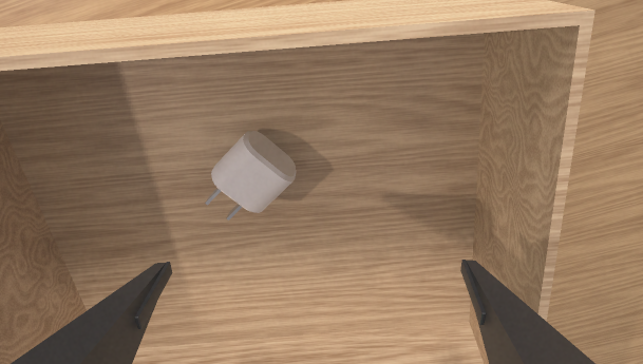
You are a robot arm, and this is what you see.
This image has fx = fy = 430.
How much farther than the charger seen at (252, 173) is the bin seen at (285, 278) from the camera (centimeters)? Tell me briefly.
Something like 5.7 cm.
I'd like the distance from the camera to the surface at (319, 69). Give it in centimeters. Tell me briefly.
19.8 cm, roughly.
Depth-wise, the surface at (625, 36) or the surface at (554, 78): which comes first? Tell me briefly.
The surface at (554, 78), it seems.
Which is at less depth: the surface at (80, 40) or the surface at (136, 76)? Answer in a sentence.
I'd say the surface at (80, 40).
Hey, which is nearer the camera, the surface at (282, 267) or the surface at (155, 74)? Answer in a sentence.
The surface at (155, 74) is the nearer one.
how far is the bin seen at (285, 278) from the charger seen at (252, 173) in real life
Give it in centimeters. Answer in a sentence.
They're about 8.3 cm apart.
